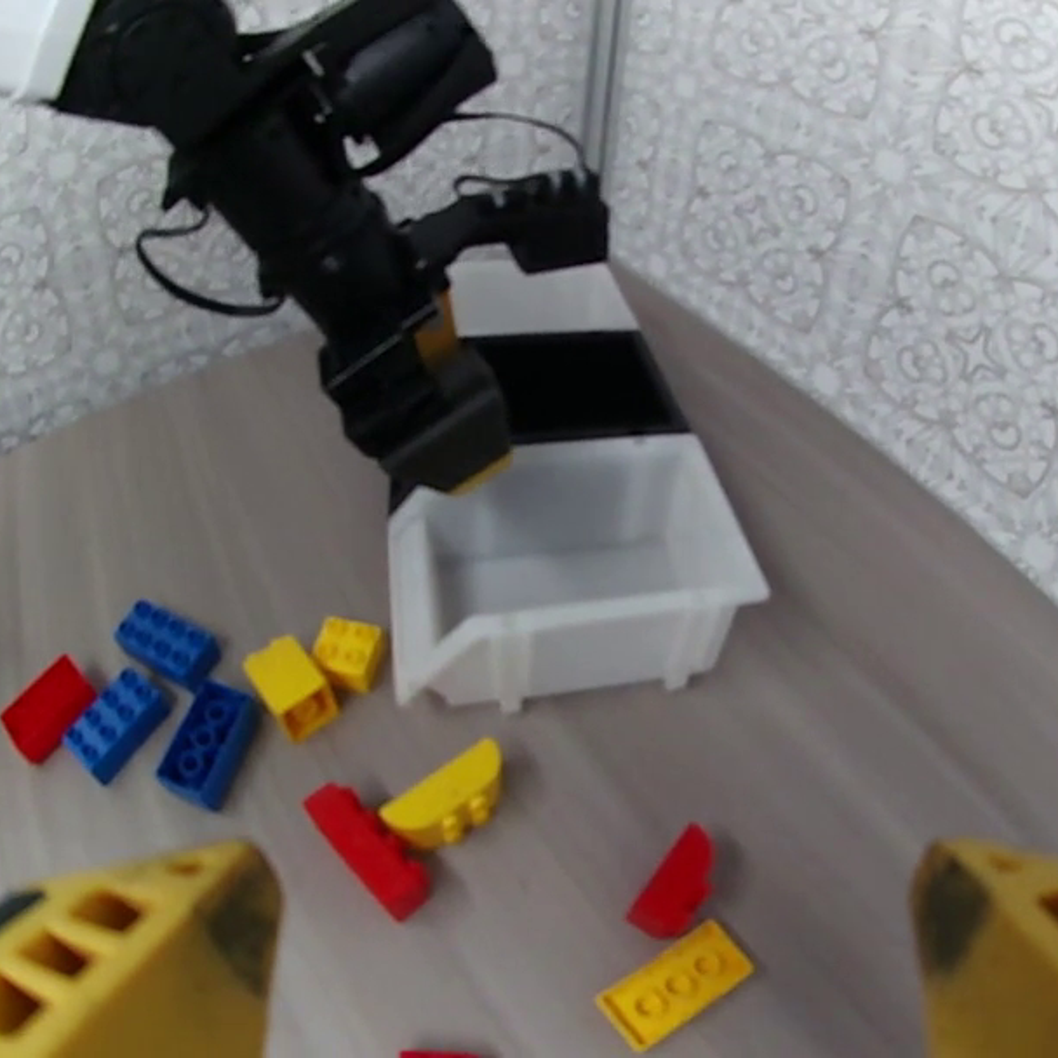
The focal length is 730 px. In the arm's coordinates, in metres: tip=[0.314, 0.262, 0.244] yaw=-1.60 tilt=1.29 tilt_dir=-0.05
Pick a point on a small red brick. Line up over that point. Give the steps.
Small red brick: at (49, 707)
Going straight down, the gripper lands at: (563, 1044)
Error right in the image ~ -0.296 m
Error up in the image ~ 0.119 m
Image right, in the arm's axes = (cos(yaw), sin(yaw)) = (cos(-1.60), sin(-1.60)) = (-0.029, -1.000)
Image up, in the arm's axes = (-sin(yaw), cos(yaw)) = (1.000, -0.029)
Move = error right * image right + error up * image up = -0.296 * (-0.029, -1.000) + 0.119 * (1.000, -0.029) = (0.128, 0.293) m
Goal = tip + move = (0.314, 0.262) + (0.128, 0.293) = (0.442, 0.555) m
Distance to move = sqrt(0.128**2 + 0.293**2) = 0.320 m
Lined up before moving (within 0.02 m)? 0.320 >= 0.02, so no
